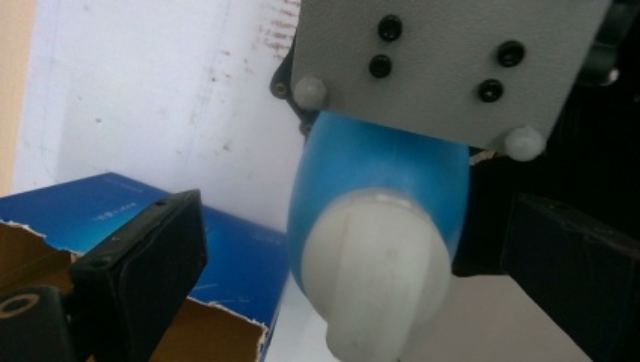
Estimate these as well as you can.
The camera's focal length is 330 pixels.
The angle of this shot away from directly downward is 13 deg.
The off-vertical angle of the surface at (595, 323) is 8 deg.
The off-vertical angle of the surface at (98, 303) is 83 deg.
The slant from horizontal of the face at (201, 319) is 88 deg.
